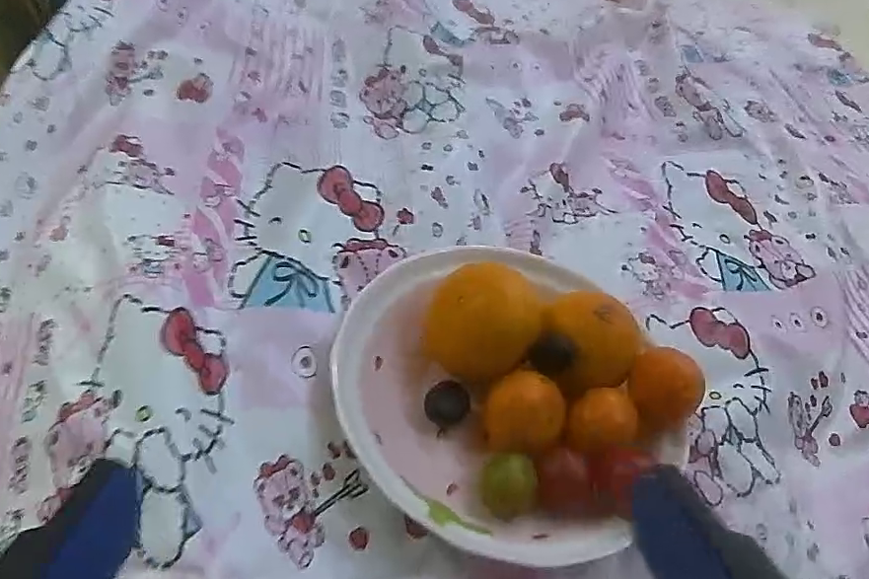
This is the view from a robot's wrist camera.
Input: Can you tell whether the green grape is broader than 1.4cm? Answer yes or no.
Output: yes
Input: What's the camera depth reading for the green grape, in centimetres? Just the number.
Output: 27.3
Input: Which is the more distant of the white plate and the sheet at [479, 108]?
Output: sheet
